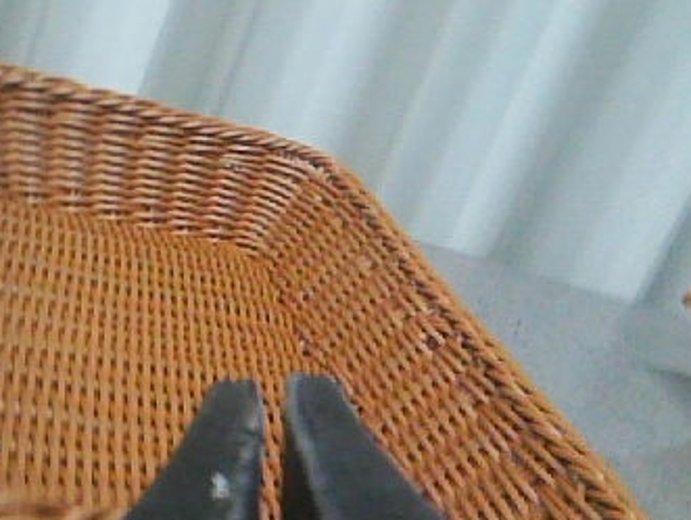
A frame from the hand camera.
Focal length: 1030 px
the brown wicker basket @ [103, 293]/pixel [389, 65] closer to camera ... brown wicker basket @ [103, 293]
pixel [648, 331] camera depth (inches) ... 29
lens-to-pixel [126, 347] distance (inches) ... 15
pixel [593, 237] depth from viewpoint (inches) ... 31
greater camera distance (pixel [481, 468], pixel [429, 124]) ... pixel [429, 124]
